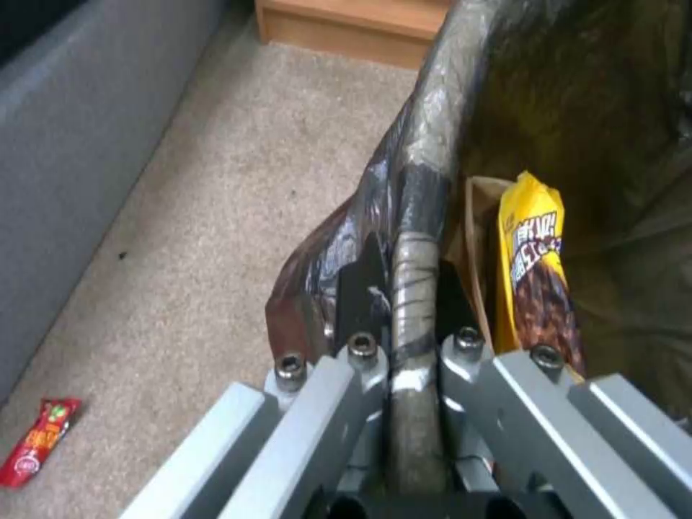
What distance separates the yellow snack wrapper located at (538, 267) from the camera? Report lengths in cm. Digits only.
21.1
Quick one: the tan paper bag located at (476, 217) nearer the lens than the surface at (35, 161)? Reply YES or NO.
YES
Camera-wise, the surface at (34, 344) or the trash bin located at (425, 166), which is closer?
trash bin located at (425, 166)
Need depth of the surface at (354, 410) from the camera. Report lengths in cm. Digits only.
8.3
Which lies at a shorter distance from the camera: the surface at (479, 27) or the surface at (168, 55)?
surface at (479, 27)
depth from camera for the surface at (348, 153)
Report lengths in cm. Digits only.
55.1
